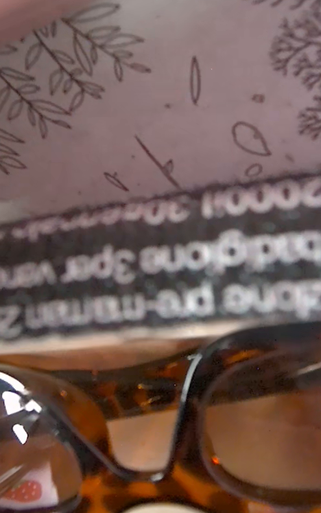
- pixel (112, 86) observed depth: 8.2 cm
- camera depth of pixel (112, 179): 9.3 cm
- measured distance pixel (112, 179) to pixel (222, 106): 2.7 cm
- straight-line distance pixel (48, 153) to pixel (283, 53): 4.9 cm
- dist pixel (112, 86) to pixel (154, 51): 1.0 cm
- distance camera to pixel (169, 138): 8.5 cm
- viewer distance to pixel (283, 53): 7.3 cm
